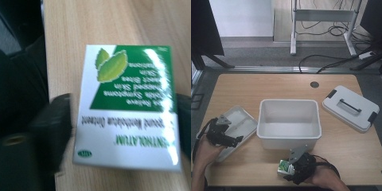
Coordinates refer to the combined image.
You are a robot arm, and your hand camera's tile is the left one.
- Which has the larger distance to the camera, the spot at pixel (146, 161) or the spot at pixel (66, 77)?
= spot at pixel (66, 77)
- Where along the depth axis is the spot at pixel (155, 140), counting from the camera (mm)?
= 73
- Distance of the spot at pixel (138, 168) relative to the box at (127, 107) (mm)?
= 26
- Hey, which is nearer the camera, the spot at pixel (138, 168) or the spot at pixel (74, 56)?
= spot at pixel (138, 168)
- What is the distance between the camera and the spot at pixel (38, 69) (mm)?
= 257
